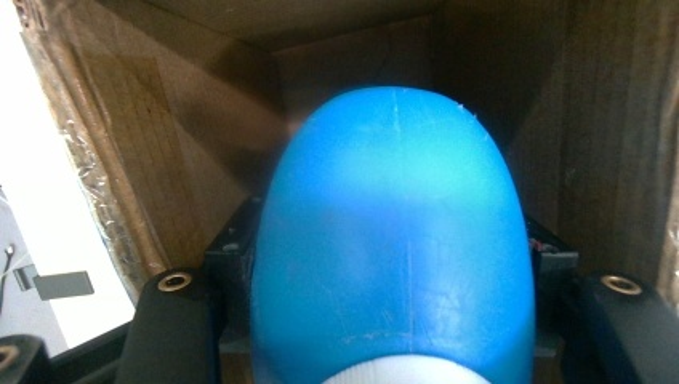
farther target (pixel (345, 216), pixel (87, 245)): Pixel (87, 245)
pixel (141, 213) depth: 0.070 m
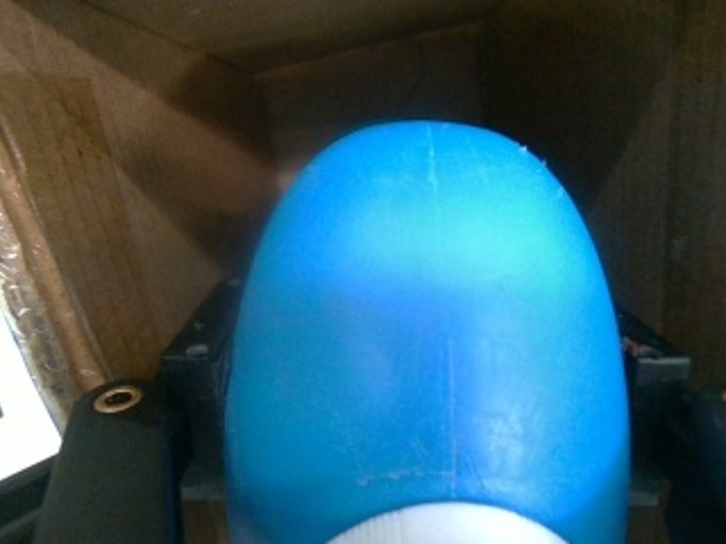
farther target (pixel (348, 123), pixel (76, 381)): Pixel (348, 123)
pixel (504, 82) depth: 0.176 m
